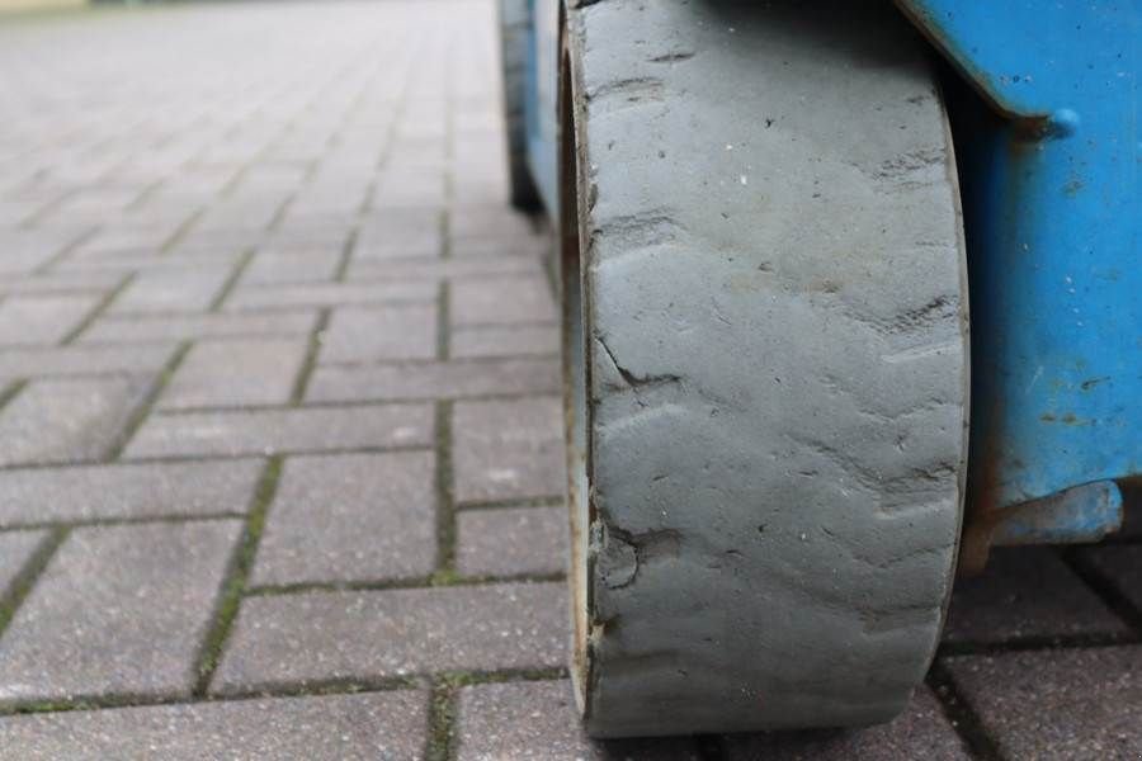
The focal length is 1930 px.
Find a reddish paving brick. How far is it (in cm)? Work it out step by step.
Location: (393, 634)
Edge pixels: (226, 650), (566, 619)
Size in pixels = sqrt((566 - 226)^2 + (650 - 619)^2) = 341 px
Actual size: about 16.5 cm
Distance from the camera = focal length * actual size / size in pixels = 1930 * 16.5 / 341 = 93.4 cm
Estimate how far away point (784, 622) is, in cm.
74.0
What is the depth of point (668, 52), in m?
0.742
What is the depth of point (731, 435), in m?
0.720
